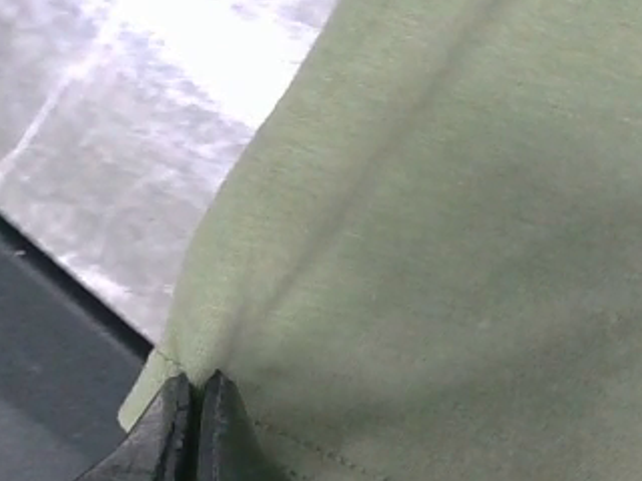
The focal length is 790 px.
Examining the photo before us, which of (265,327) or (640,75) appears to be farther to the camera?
(265,327)

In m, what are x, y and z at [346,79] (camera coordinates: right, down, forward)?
(0.004, -0.028, 0.140)

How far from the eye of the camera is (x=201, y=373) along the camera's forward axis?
155 millimetres

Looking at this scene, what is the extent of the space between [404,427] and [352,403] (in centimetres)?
1.1

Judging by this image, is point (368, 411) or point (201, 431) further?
point (368, 411)

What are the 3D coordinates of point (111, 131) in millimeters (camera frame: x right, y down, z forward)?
(-40, -21, 150)

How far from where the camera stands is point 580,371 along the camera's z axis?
143 mm

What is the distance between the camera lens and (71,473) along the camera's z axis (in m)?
0.17

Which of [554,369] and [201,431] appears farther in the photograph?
[554,369]

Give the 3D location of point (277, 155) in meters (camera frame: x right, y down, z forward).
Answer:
(-0.008, -0.015, 0.145)

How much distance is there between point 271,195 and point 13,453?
0.286ft

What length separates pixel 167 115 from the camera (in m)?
0.15

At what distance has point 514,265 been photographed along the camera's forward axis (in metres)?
0.14

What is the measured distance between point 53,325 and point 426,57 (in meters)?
0.09

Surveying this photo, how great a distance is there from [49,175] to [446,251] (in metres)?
0.08

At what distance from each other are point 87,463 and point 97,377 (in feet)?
0.07

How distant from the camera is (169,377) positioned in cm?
14.7

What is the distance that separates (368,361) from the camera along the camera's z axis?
14.9 centimetres

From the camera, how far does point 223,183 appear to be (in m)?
0.15

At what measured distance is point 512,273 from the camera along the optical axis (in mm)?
141
